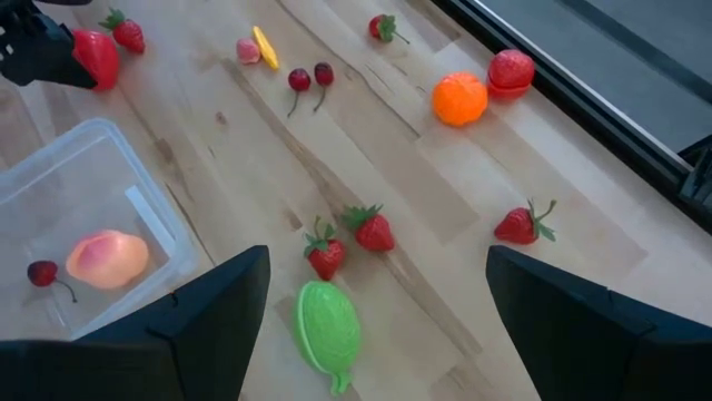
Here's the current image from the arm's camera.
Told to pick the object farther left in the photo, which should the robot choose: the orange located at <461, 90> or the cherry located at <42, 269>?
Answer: the cherry
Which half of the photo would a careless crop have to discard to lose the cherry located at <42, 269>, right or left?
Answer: left
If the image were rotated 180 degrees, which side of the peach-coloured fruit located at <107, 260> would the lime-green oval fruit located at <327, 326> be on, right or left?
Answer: left
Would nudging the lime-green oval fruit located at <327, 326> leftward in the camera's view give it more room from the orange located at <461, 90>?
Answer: yes
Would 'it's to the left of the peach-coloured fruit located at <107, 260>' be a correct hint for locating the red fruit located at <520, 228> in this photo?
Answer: no
